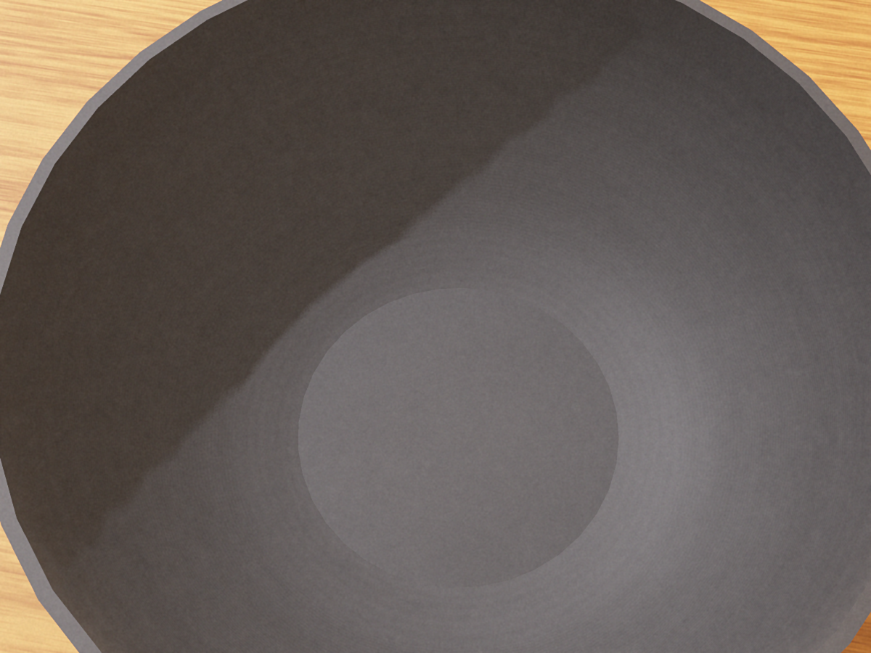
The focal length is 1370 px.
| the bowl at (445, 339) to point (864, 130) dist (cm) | 12.7 |
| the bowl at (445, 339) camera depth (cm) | 33.4 |
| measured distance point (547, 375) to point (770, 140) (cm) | 7.5 |
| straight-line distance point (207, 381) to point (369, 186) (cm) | 6.3 |
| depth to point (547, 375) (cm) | 32.9 |
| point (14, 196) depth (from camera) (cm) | 35.9 |
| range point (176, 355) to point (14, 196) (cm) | 7.6 |
